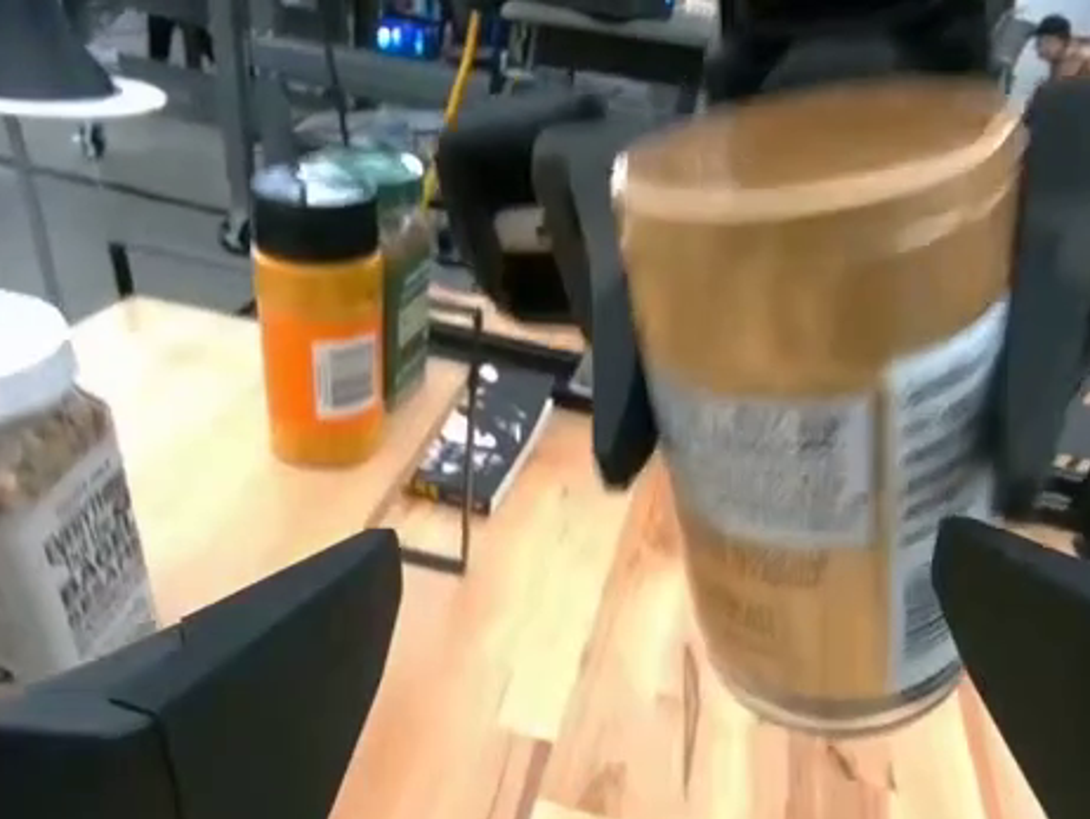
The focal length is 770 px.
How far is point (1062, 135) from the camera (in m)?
0.13
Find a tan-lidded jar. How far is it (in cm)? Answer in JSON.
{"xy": [817, 204], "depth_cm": 9.6}
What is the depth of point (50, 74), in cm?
150.9
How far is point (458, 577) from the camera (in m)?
0.48
